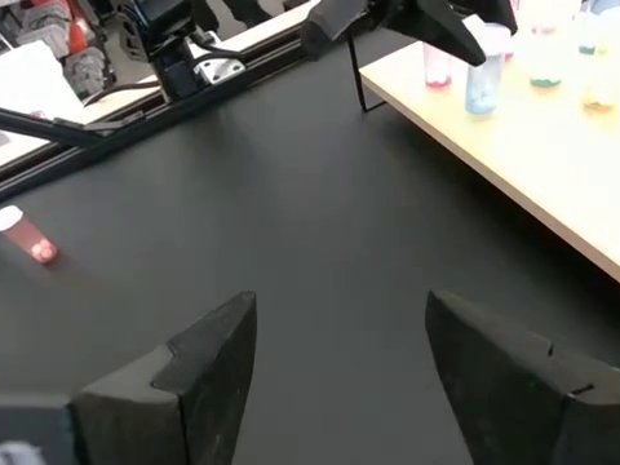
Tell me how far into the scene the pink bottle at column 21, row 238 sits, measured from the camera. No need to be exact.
40 cm
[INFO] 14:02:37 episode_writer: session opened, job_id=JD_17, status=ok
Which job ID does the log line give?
JD_17
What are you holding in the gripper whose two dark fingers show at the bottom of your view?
Nothing
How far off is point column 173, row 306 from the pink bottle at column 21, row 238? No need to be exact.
19 cm
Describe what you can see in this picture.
Two dark gripper fingers are open over a black surface, with a reddish container lying on the left, several colored translucent containers on a light wooden shelf at upper right, and another black robot gripper at the top.
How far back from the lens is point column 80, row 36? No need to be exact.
260 cm
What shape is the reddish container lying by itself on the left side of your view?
Roughly cylindrical
